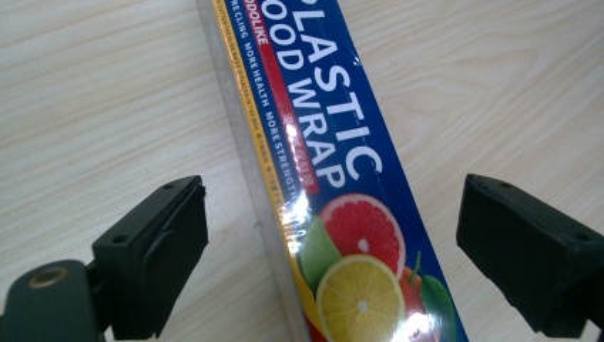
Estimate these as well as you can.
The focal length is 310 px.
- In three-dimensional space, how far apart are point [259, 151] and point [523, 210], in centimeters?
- 7.5 cm
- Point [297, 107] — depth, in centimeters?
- 10.7 cm
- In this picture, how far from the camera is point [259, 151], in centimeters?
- 10.4 cm
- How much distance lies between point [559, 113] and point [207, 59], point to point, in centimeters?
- 22.8 cm
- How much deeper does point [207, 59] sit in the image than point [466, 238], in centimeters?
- 7.5 cm
